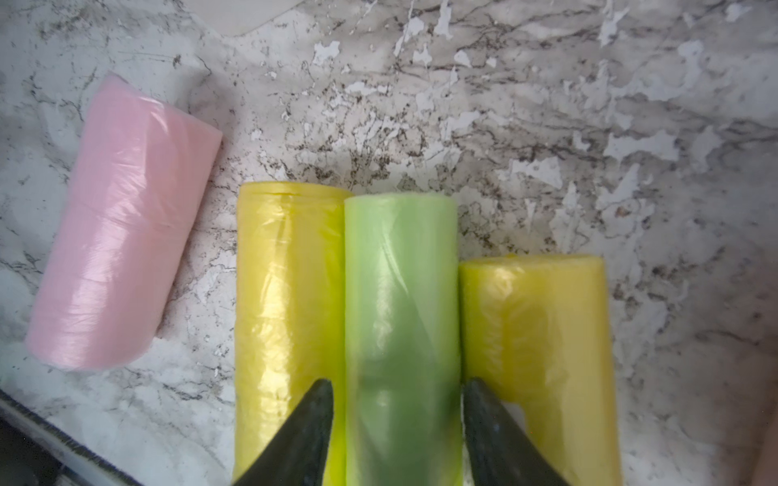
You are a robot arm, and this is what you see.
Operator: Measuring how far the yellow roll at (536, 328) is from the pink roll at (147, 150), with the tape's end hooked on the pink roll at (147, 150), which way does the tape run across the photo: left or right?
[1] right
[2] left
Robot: [1] right
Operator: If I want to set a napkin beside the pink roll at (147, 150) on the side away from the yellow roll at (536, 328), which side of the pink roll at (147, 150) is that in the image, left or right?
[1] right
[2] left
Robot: [2] left
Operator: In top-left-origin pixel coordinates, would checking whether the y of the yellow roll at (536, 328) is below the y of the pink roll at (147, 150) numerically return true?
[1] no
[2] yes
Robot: [1] no
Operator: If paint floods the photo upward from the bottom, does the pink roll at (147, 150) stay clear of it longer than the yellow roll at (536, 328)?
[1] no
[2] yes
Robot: [2] yes
